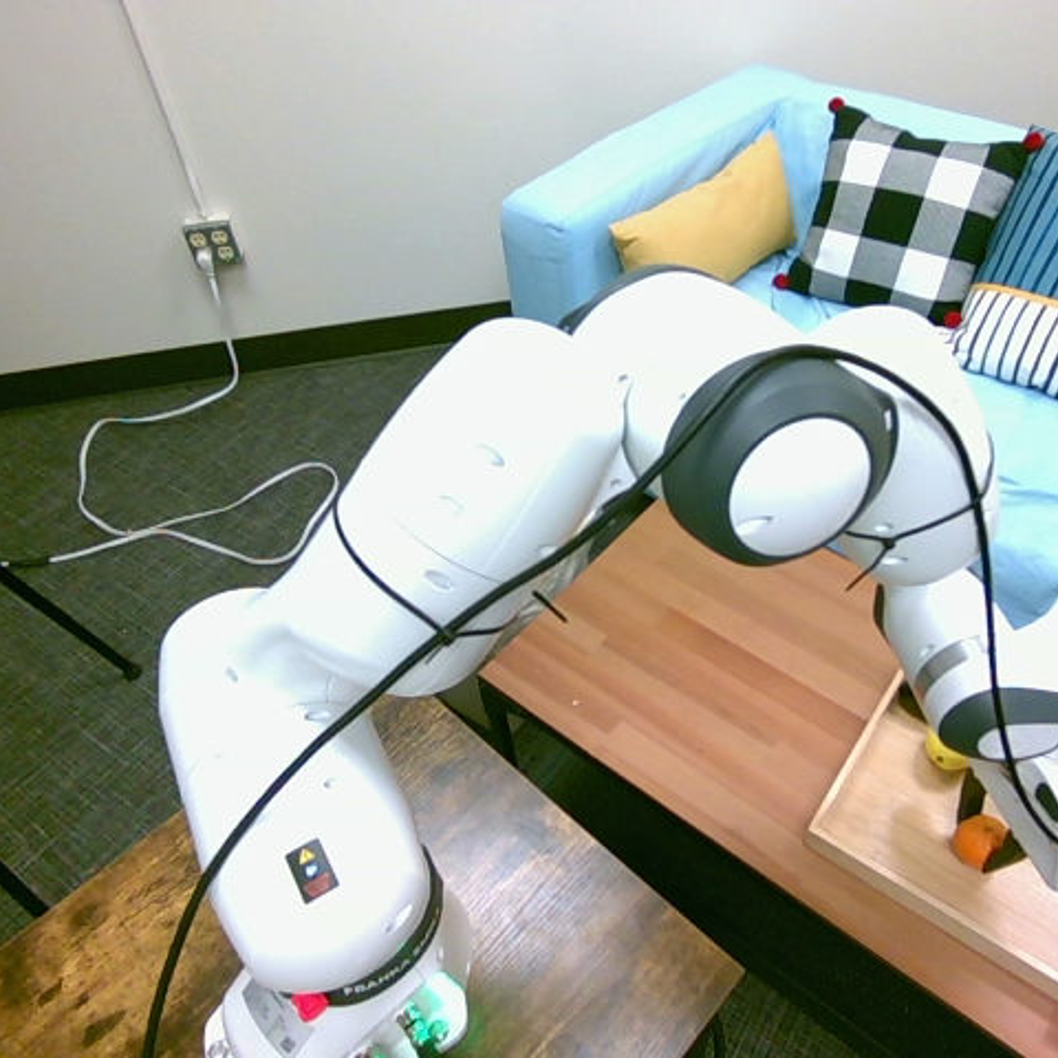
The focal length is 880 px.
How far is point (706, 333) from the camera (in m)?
0.416
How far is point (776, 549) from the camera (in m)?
0.405
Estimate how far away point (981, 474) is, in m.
0.496
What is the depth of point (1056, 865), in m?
0.747
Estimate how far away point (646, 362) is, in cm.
43.0
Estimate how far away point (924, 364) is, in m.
0.455
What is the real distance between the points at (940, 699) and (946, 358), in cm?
32.2
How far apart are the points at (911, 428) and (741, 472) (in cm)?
13.5
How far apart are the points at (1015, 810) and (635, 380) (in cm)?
61.1
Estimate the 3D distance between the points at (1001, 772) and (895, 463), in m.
0.483
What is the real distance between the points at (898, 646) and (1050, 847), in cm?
22.3
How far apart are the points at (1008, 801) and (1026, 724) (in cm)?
19.8
